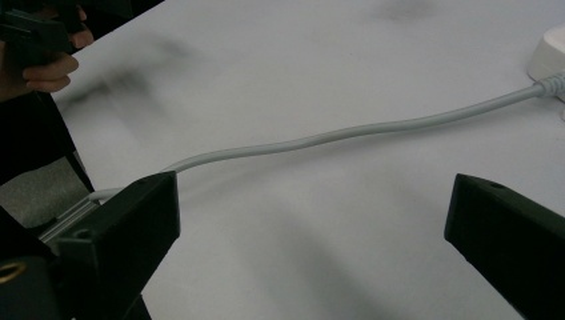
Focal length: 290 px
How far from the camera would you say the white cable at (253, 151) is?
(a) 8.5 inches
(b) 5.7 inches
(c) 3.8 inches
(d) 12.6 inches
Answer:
(a)
